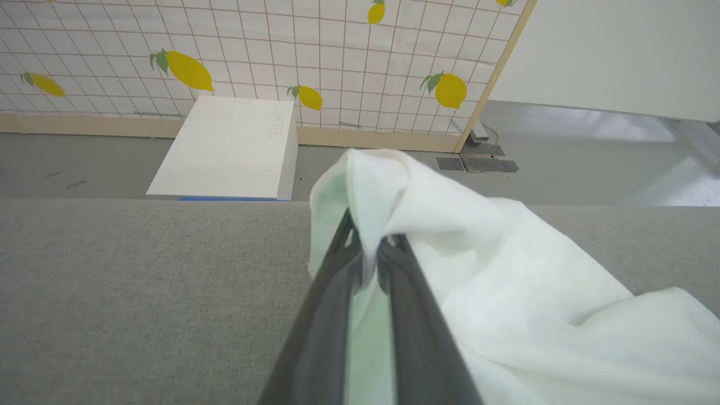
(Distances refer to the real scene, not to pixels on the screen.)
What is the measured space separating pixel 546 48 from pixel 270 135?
0.800m

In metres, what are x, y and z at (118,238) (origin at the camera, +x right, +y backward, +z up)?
(-0.174, -0.196, -0.034)

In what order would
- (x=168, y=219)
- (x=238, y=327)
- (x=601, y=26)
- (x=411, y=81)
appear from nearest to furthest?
(x=238, y=327) < (x=168, y=219) < (x=411, y=81) < (x=601, y=26)

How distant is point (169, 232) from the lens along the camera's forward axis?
7.97 inches

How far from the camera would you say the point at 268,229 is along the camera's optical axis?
212 mm

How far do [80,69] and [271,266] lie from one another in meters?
0.734

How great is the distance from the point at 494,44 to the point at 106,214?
69.9 centimetres

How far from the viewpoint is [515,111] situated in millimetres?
1029

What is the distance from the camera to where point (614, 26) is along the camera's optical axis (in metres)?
0.723

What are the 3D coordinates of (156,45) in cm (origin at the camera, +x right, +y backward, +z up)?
(-40.8, -54.6, 29.7)

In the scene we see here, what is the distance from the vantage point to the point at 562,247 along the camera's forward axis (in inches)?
8.33

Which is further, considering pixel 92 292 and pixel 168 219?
pixel 168 219

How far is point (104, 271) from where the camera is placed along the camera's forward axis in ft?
0.579

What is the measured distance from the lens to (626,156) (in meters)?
0.931

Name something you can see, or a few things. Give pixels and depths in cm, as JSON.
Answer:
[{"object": "lemon-patterned wall", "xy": [337, 56], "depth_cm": 58.7}, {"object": "white box", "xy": [230, 145], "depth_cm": 56.0}]

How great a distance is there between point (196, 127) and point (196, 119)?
0.028 metres

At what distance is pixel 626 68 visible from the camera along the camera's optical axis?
82.7cm
